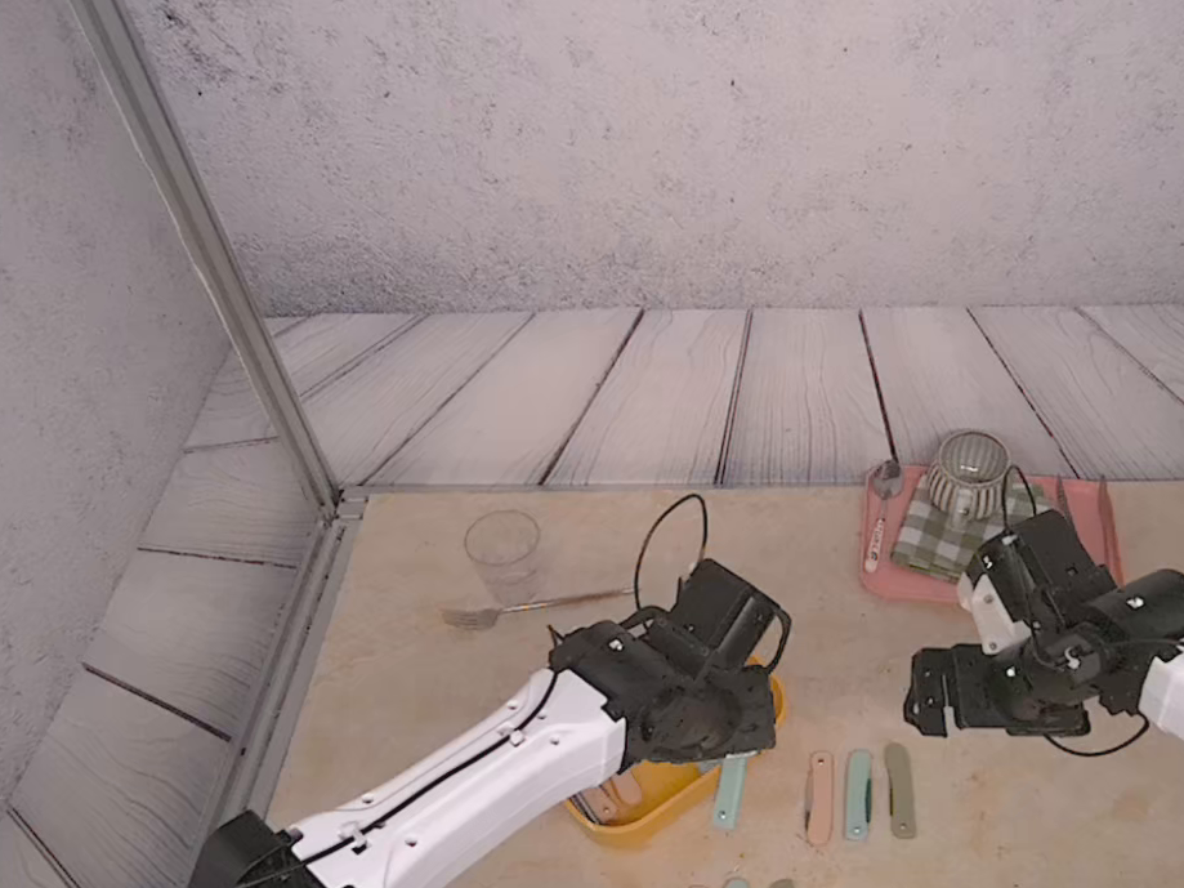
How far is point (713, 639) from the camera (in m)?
0.63
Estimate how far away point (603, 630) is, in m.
0.60
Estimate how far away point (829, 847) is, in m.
0.93
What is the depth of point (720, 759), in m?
0.74
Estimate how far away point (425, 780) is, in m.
0.49
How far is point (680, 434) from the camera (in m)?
1.21
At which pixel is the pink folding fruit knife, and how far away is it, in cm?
(818, 807), 95.1 cm
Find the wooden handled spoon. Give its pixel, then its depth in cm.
(478, 619), 109.9 cm
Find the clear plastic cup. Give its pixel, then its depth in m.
(505, 543), 1.125 m
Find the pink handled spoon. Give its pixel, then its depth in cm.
(887, 476), 123.1 cm
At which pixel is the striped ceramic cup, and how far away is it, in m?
(970, 471), 1.221 m
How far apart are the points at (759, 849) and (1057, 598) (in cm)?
42.9
